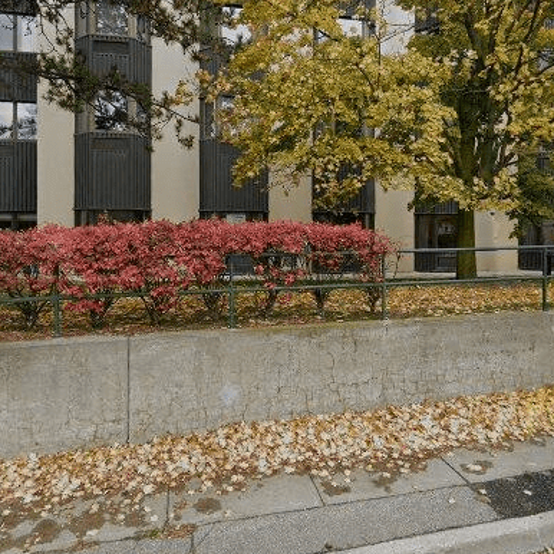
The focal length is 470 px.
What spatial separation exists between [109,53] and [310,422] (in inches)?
571

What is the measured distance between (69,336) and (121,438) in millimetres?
1210

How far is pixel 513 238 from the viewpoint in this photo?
54.2 ft

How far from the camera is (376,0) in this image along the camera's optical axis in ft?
51.1

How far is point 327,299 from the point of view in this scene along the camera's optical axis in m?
6.68

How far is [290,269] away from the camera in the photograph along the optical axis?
5.91m

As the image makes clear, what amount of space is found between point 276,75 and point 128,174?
8736mm

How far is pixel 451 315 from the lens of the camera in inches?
246

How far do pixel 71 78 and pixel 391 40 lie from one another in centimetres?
1119

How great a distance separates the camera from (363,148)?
8685 mm

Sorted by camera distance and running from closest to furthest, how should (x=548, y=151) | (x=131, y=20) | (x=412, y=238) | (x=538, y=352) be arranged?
(x=538, y=352), (x=548, y=151), (x=131, y=20), (x=412, y=238)

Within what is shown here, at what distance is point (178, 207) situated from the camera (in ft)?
53.5

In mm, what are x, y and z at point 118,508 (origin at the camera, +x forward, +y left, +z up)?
(4166, 1347, -1940)

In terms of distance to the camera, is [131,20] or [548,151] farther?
[131,20]

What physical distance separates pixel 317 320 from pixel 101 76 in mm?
5579

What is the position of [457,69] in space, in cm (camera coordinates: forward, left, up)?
(1026, -407, 472)

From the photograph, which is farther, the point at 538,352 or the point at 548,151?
the point at 548,151

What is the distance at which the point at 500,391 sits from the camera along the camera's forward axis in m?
6.13

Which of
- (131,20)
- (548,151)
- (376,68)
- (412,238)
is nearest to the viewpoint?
(376,68)

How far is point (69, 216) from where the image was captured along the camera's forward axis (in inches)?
623

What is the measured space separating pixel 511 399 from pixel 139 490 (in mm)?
4445

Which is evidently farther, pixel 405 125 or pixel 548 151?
pixel 548 151

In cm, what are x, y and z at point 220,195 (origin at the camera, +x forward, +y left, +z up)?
(1618, 198, 289)
